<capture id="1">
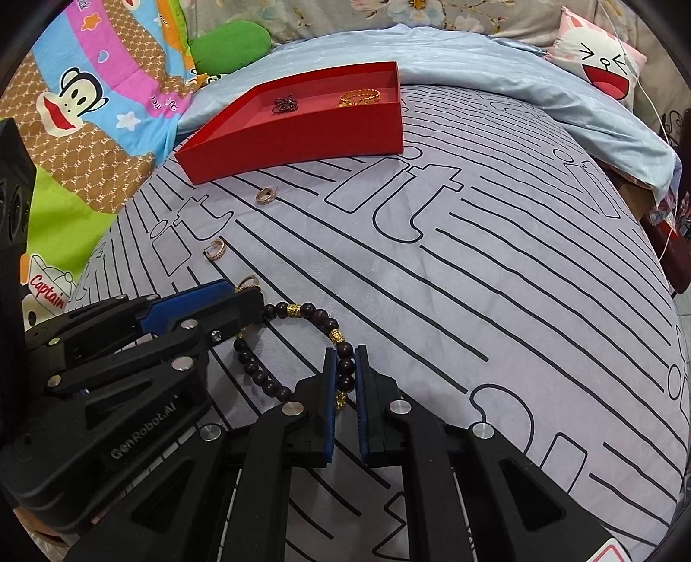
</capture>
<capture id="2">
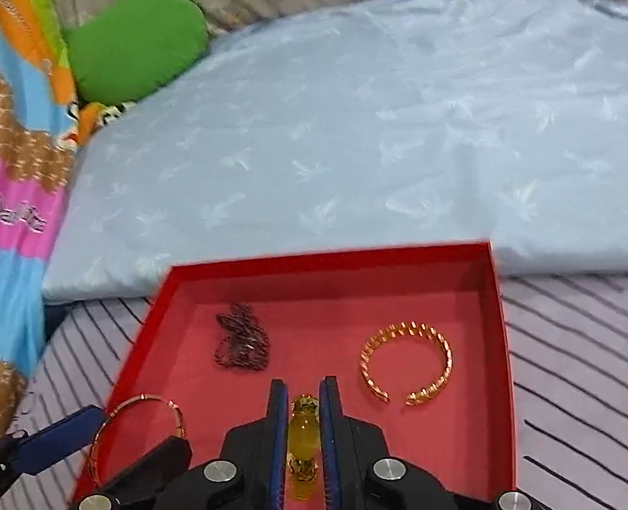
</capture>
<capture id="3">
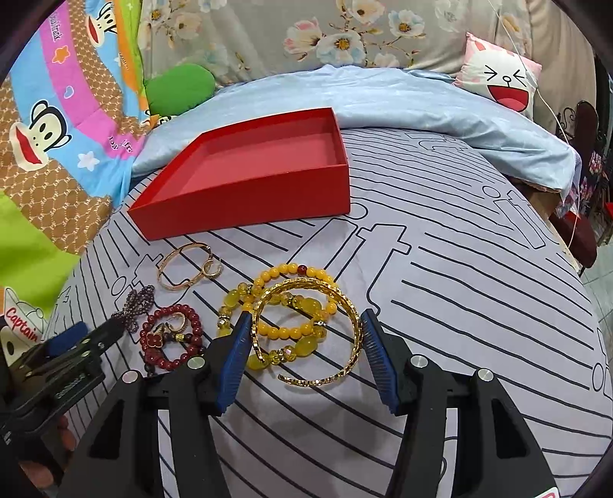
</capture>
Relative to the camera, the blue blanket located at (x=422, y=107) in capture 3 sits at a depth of fifteen inches.
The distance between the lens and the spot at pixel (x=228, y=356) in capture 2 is eleven inches.
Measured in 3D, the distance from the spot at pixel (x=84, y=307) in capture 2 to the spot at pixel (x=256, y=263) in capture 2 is nine inches.
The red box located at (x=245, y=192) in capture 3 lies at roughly eight inches from the camera.
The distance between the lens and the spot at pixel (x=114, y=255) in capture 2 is fourteen inches.
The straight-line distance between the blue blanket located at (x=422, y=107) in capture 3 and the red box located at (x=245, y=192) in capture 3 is seventeen inches.
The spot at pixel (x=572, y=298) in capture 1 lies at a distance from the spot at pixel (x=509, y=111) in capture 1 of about twelve inches.
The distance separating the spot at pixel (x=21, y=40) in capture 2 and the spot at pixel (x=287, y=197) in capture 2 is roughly twenty-six inches.
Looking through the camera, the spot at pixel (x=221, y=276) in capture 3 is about seven inches away.
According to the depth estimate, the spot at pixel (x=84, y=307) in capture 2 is fifteen inches from the camera.
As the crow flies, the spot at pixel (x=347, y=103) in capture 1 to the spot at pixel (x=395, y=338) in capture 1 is twelve inches.
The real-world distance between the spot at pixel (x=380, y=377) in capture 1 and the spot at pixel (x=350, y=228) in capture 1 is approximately four inches.
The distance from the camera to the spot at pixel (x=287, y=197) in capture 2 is fourteen inches.
